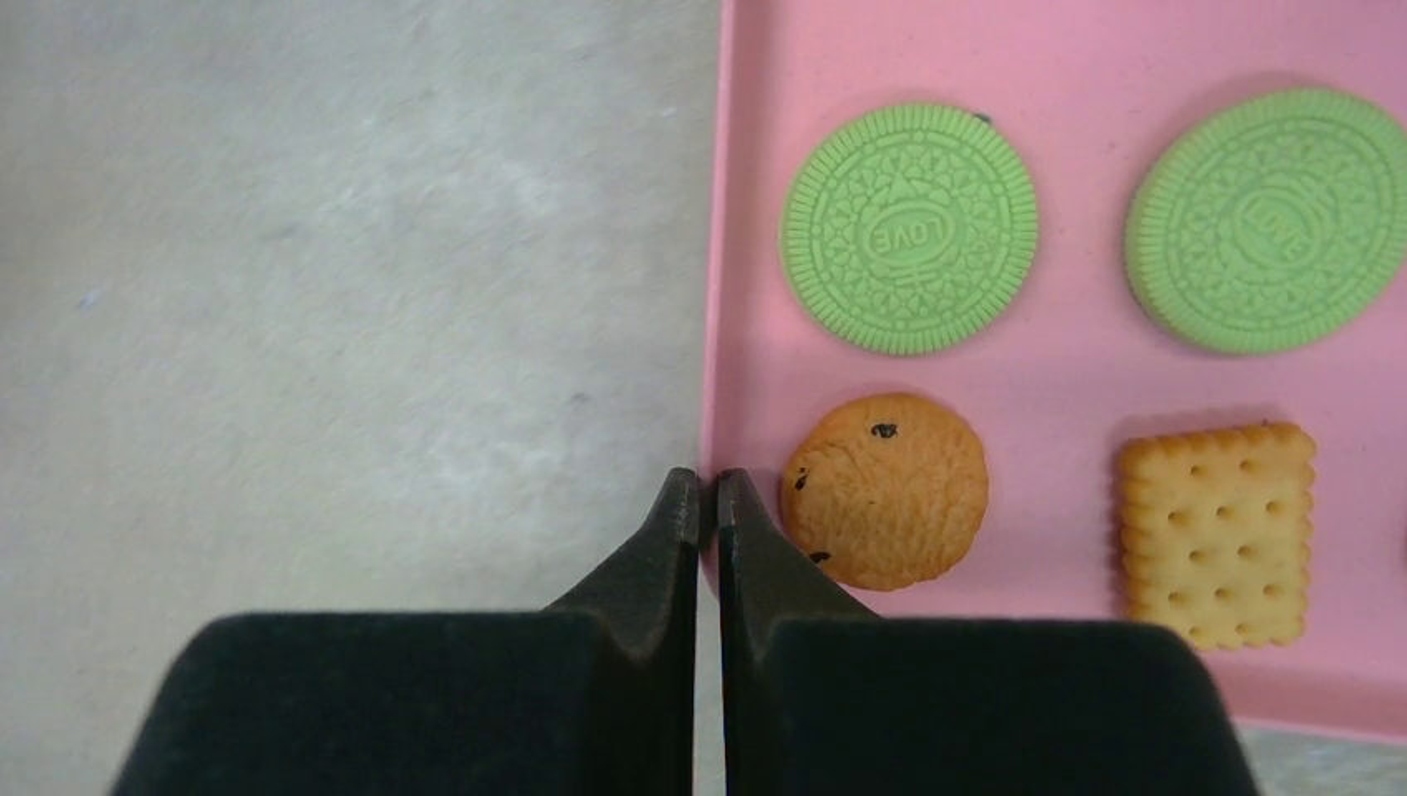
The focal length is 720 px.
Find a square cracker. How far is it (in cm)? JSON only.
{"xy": [1213, 485], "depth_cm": 12.9}
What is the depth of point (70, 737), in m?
0.205
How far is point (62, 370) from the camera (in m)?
0.168
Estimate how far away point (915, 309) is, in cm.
12.9
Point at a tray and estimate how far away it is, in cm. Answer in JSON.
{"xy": [1092, 75], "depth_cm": 12.4}
